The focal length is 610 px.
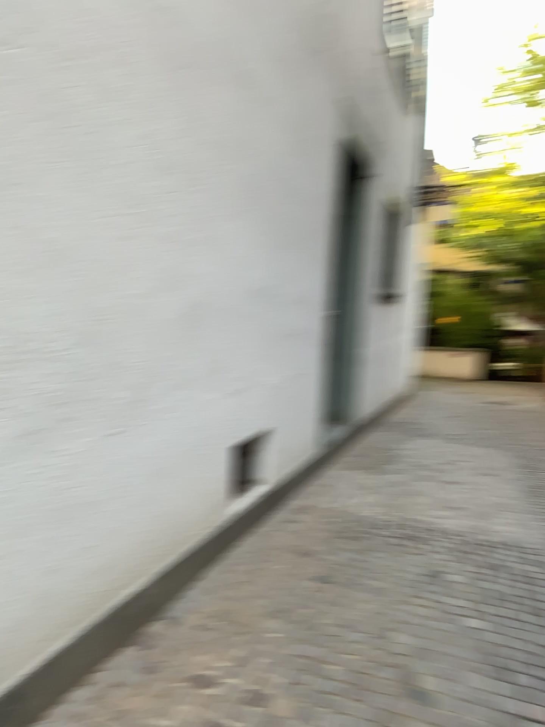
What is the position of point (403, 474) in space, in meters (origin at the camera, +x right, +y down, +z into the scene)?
(1.01, 0.91, 4.66)

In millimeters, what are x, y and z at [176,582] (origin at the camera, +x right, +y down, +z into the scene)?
(-409, 971, 2598)

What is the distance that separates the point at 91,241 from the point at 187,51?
800mm

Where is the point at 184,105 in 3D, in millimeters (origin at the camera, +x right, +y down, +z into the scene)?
(-310, -892, 2162)

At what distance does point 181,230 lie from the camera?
7.15ft

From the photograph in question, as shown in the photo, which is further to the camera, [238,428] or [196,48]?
[238,428]

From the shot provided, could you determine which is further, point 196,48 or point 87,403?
point 196,48

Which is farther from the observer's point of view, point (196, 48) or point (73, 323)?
point (196, 48)

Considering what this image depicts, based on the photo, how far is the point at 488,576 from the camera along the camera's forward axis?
10.8ft

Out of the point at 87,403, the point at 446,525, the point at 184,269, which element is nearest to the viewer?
the point at 87,403

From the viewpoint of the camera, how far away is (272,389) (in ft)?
10.1

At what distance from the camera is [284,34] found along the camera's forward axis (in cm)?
279

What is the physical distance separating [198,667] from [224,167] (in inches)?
74.1

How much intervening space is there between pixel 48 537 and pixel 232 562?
53.6 inches

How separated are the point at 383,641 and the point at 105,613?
44.9 inches

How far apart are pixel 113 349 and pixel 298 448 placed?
6.36 ft

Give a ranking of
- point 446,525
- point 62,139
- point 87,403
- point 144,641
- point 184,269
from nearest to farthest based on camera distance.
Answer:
1. point 62,139
2. point 87,403
3. point 184,269
4. point 144,641
5. point 446,525

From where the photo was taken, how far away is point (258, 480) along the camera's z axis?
9.98 feet

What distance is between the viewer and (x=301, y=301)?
336cm

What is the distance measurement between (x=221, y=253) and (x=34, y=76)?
0.90 m

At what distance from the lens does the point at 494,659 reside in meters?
2.46

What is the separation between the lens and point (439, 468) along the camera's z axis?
4801 mm

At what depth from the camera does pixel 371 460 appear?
15.9 ft
